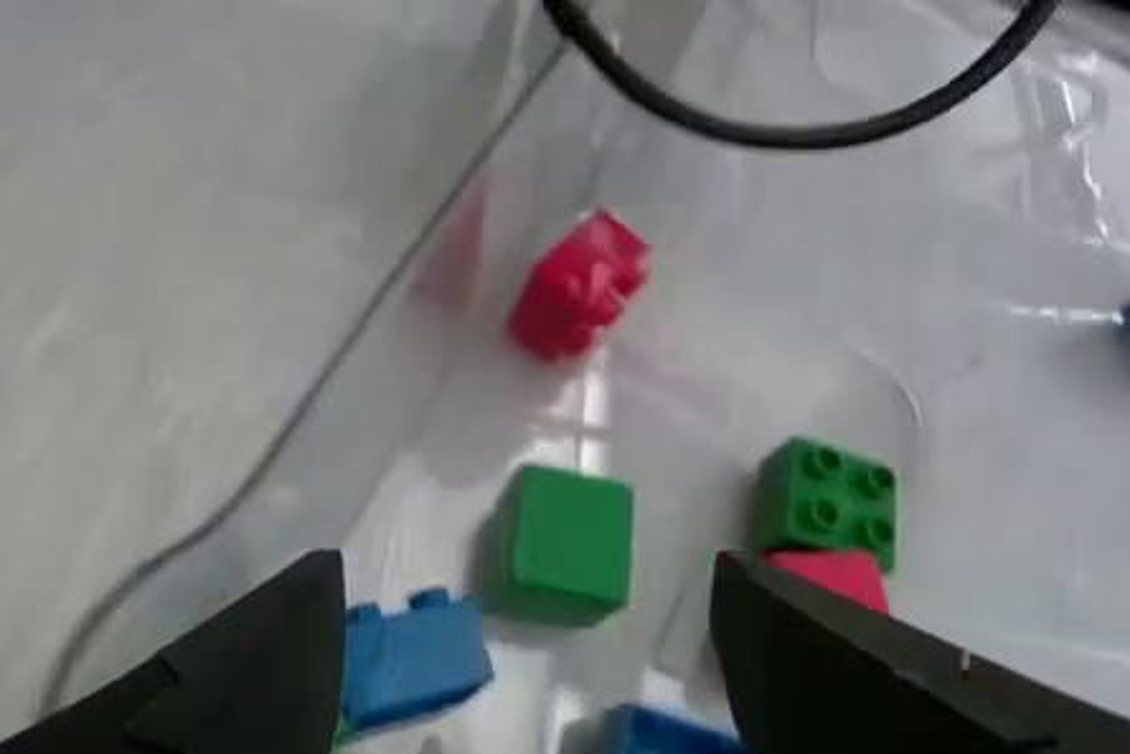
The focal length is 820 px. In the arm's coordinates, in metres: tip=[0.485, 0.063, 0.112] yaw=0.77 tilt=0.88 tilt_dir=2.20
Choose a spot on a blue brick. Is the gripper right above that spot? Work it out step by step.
Blue brick: pixel (412, 653)
Spot straight below the gripper: (422, 728)
Error right in the picture ≈ -0.005 m
Error up in the picture ≈ 0.013 m
Picture right, in the arm's axes = (cos(yaw), sin(yaw)) = (cos(0.77), sin(0.77)) = (0.718, 0.696)
Picture up, in the arm's axes = (-sin(yaw), cos(yaw)) = (-0.696, 0.718)
Move = error right × picture right + error up × picture up = -0.005 × (0.718, 0.696) + 0.013 × (-0.696, 0.718) = (-0.013, 0.006) m
Goal = tip + move = (0.485, 0.063) + (-0.013, 0.006) = (0.472, 0.069) m
Length of the move = √((-0.013)² + 0.006²) = 0.014 m
Lined up (within 0.02 m)? 0.014 < 0.02, so yes
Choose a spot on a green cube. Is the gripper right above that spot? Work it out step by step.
Green cube: pixel (567, 539)
Spot straight below the gripper: (422, 728)
Error right in the picture ≈ 0.034 m
Error up in the picture ≈ 0.046 m
Picture right, in the arm's axes = (cos(yaw), sin(yaw)) = (cos(0.77), sin(0.77)) = (0.718, 0.696)
Picture up, in the arm's axes = (-sin(yaw), cos(yaw)) = (-0.696, 0.718)
Move = error right × picture right + error up × picture up = 0.034 × (0.718, 0.696) + 0.046 × (-0.696, 0.718) = (-0.008, 0.057) m
Goal = tip + move = (0.485, 0.063) + (-0.008, 0.057) = (0.477, 0.120) m
Length of the move = √((-0.008)² + 0.057²) = 0.058 m
Lined up (within 0.02 m)? 0.058 ≥ 0.02, so no
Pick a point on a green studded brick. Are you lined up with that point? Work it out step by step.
Green studded brick: pixel (829, 496)
Spot straight below the gripper: (422, 728)
Error right in the picture ≈ 0.111 m
Error up in the picture ≈ 0.065 m
Picture right, in the arm's axes = (cos(yaw), sin(yaw)) = (cos(0.77), sin(0.77)) = (0.718, 0.696)
Picture up, in the arm's axes = (-sin(yaw), cos(yaw)) = (-0.696, 0.718)
Move = error right × picture right + error up × picture up = 0.111 × (0.718, 0.696) + 0.065 × (-0.696, 0.718) = (0.034, 0.124) m
Goal = tip + move = (0.485, 0.063) + (0.034, 0.124) = (0.519, 0.187) m
Length of the move = √(0.034² + 0.124²) = 0.129 m
Lined up (within 0.02 m)? 0.129 ≥ 0.02, so no
